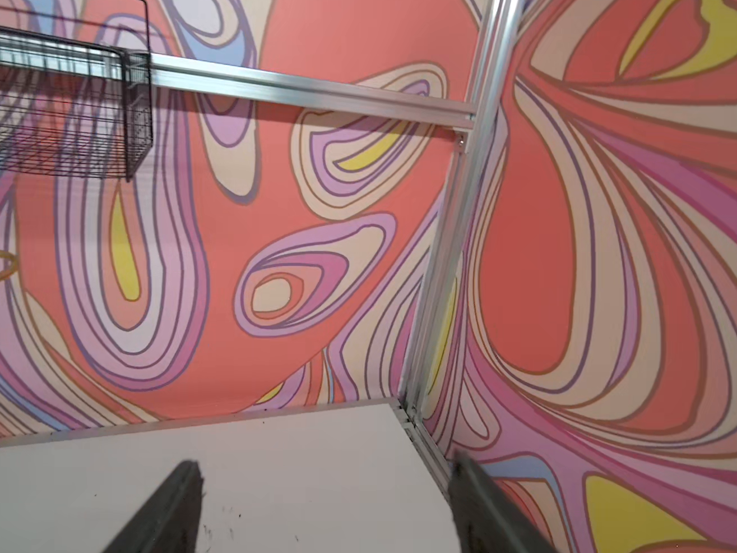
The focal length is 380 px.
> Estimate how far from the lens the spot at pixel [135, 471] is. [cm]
46.1 cm.
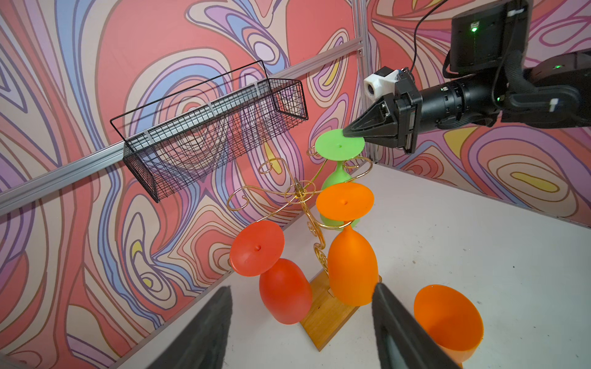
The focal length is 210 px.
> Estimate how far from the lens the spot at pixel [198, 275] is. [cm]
64.8 cm.
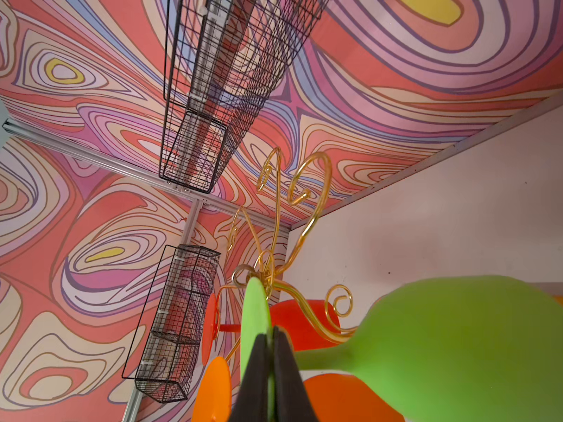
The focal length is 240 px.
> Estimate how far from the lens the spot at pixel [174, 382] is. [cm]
64.4 cm.
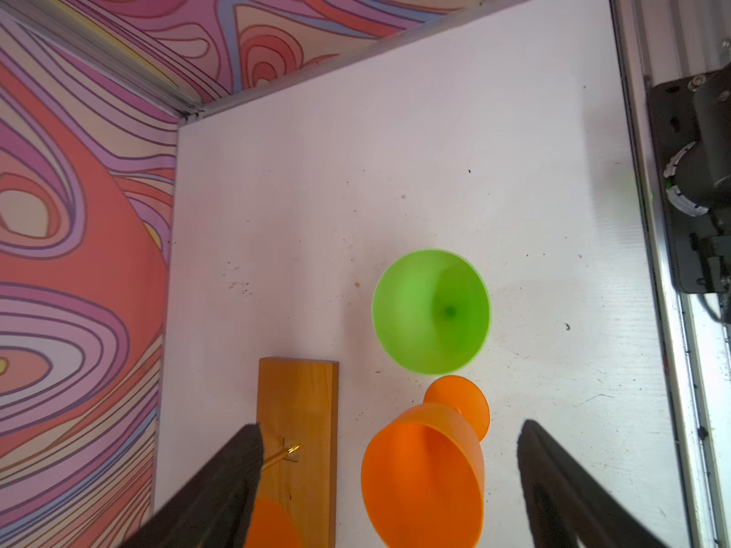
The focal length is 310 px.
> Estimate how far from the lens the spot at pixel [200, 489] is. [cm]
7.3 cm.
